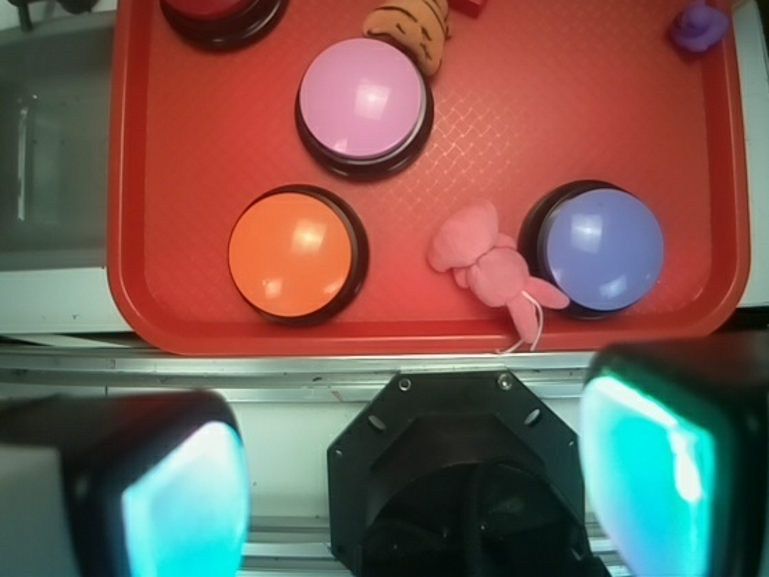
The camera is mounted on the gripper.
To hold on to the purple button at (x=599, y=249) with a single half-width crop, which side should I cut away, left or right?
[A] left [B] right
A
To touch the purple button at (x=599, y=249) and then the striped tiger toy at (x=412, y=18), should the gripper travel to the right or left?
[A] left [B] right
A
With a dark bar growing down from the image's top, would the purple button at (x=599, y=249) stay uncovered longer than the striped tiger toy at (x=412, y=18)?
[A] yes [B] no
A
